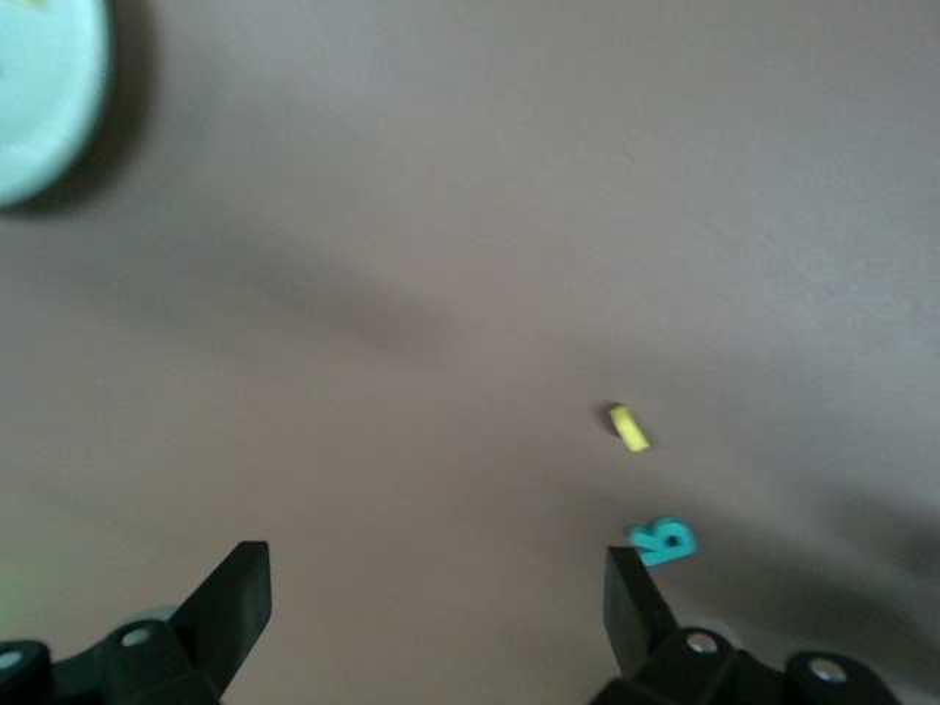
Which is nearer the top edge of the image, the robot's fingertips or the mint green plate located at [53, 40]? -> The mint green plate located at [53, 40].
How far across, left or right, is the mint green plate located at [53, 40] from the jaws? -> 21.3 centimeters to the left.
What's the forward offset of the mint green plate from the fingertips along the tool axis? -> Around 15.5 centimeters.
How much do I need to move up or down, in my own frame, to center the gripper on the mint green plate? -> 21.8 centimeters up.
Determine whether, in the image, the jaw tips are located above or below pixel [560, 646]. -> Above.
